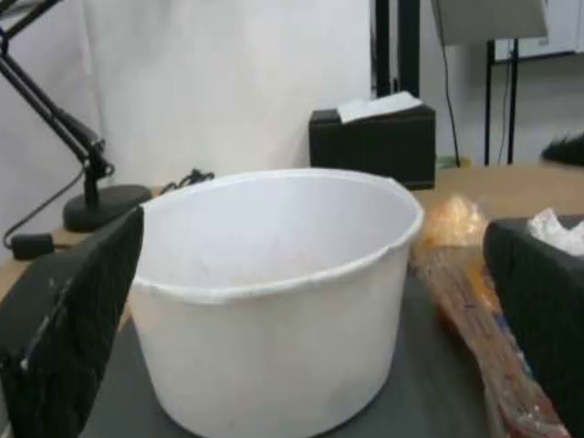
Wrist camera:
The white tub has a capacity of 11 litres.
Give me the range from the camera to point [50, 355].
About 8.3 cm from the camera.
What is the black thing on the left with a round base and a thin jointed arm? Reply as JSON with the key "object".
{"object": "desk lamp"}
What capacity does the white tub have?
The white tub has a capacity of 11 litres.
Tell me whether point [323, 79] is closer to the camera than point [478, 34]. Answer yes or no.
yes
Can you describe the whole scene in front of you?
A large white tub sits on a dark surface between my two black gripper fingers. To its right are some crumpled clear and orange plastic packaging and a crumpled white item. Behind it are a black desk lamp base and arm, a black box with a white paper on top, and a pale wall or panel.
Which is the far one, point [493, 119] or the bowl near [270, 307]?
It would be point [493, 119].
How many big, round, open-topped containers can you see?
Just one
